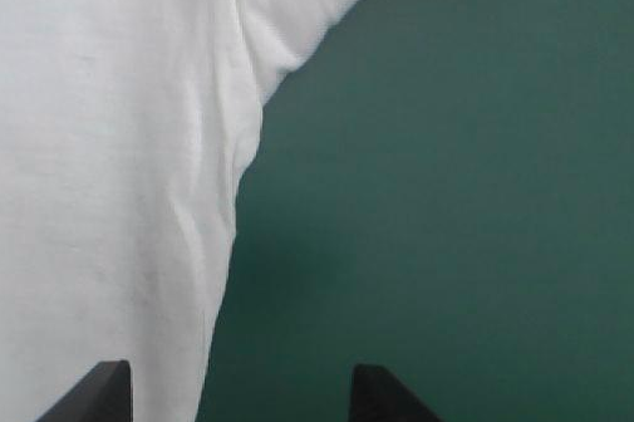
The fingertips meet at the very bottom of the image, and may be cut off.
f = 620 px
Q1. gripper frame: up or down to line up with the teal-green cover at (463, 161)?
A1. up

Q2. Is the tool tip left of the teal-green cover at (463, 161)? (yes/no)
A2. yes

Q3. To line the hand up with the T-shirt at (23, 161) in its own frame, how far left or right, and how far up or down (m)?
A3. left: 0.065 m and up: 0.030 m

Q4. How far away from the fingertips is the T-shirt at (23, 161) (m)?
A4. 0.108 m

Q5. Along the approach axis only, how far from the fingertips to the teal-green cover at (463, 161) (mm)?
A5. 92 mm

